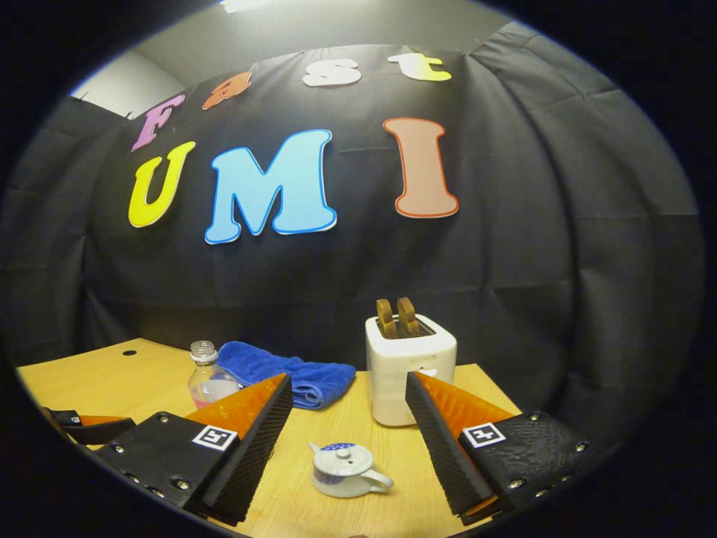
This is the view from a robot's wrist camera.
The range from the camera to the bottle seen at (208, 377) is 18.0 cm.
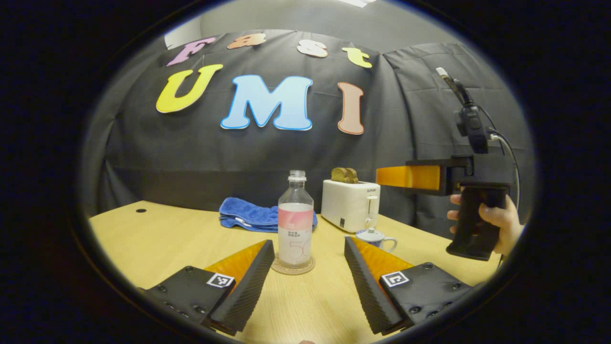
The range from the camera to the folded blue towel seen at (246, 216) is 49.8 cm.
